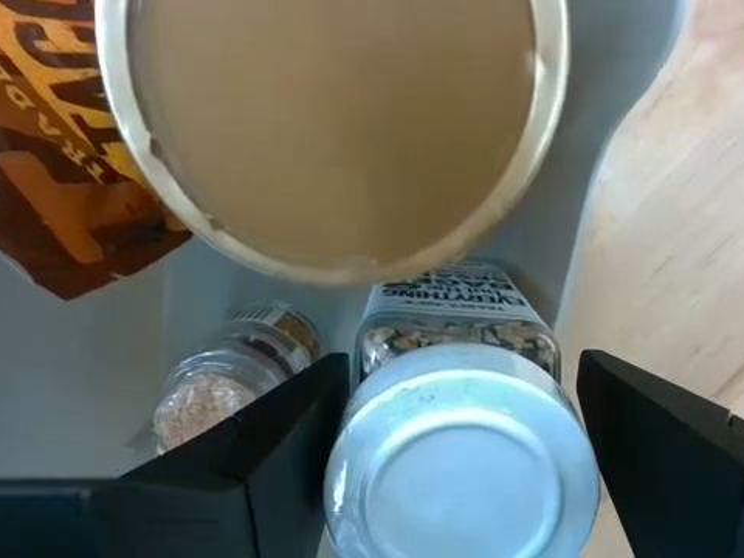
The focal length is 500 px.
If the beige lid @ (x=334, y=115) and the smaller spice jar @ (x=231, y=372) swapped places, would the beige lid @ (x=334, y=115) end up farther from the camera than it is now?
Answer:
yes
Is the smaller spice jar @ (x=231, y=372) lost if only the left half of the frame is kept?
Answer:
no
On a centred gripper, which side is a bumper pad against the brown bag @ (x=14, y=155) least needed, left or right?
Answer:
right
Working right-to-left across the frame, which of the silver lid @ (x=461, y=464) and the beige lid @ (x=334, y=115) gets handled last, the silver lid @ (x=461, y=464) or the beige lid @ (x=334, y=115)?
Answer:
the beige lid
